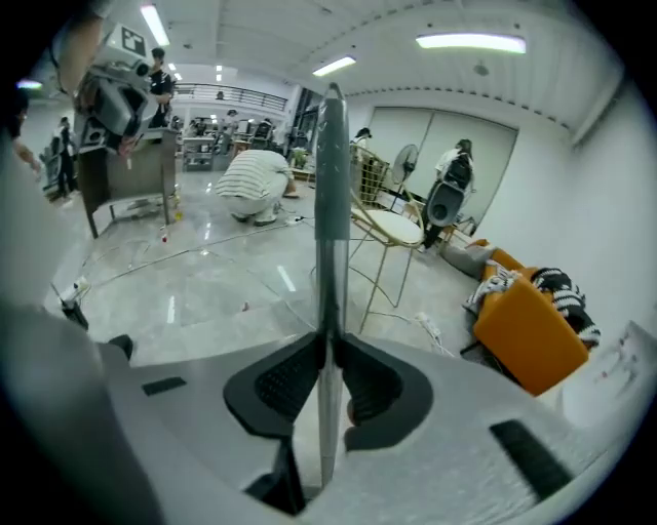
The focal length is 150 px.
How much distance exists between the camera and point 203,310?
55.6 cm

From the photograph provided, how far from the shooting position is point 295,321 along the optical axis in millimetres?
664

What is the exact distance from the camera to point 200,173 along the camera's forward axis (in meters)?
2.661

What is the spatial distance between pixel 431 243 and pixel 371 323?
5.200 ft

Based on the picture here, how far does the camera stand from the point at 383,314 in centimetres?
83.7

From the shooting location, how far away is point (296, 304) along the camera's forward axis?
2.444 ft

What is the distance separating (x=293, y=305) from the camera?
737 millimetres

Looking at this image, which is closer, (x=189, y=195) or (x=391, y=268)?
(x=391, y=268)

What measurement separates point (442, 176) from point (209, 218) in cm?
236.8

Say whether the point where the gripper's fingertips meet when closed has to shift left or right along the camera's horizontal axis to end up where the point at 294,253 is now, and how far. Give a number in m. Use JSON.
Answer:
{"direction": "left", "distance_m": 0.250}

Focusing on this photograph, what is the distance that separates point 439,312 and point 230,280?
4.540 feet

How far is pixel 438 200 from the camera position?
137.5cm

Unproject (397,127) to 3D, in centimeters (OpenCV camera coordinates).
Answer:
(167.1, -314.6, 297.9)

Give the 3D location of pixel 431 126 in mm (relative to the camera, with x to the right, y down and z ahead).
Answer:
(2192, -2781, 2386)

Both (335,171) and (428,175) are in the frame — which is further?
(428,175)

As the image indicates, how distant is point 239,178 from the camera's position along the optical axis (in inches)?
37.68

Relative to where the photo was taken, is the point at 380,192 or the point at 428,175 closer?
the point at 428,175

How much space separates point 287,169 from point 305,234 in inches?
24.22

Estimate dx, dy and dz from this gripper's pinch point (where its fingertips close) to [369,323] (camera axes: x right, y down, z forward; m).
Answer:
(0.213, 0.301, 0.652)

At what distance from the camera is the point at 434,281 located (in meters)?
1.318

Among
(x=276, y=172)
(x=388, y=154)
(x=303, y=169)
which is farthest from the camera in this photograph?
(x=388, y=154)

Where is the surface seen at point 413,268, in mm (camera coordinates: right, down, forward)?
(823, 122, 1418)

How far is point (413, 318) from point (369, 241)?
3.212 ft

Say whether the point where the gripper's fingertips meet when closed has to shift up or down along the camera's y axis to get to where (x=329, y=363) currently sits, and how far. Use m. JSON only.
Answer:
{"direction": "down", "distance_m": 0.025}

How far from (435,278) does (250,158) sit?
6.505ft

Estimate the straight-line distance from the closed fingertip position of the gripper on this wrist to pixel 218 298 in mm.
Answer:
753

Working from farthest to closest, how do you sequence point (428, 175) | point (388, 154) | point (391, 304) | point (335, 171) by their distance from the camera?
point (388, 154)
point (428, 175)
point (391, 304)
point (335, 171)
